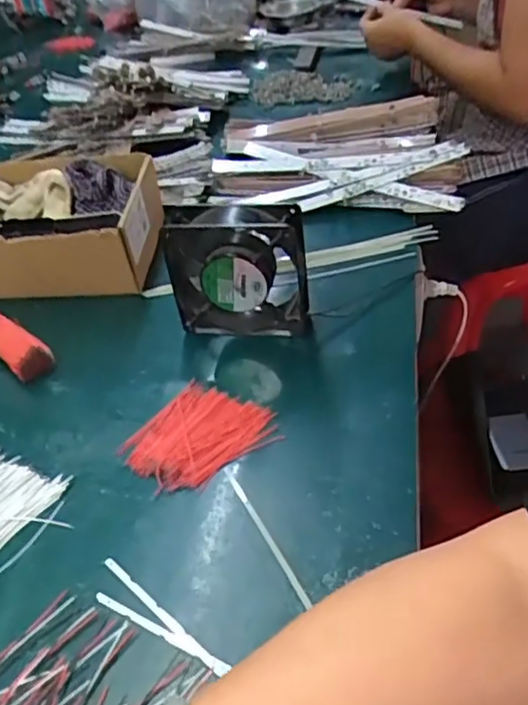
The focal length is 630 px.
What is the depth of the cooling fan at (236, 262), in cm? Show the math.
Edges: (166, 268), (307, 268)
Real span ≈ 12.8 cm
Span in the image = 307 − 166 = 141 px
Distance = focal length × real span ÷ span in the image = 630 × 12.8 ÷ 141 = 57.2 cm
